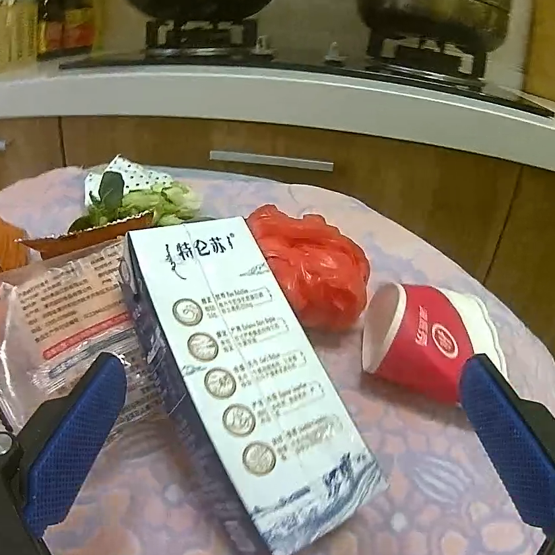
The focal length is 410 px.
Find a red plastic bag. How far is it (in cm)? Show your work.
Pixel: (321, 270)
Edge pixels: (294, 218), (352, 324)
Size in the image = sqrt((352 - 294)^2 + (324 - 218)^2) = 121 px
Physical size ≈ 6.9 cm
Depth = focal length * physical size / size in the image = 410 * 6.9 / 121 = 23.4 cm
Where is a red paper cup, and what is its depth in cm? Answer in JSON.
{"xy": [420, 332], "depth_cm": 18.8}
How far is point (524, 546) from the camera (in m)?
0.13
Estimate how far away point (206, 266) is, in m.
0.15
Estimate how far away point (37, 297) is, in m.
0.16
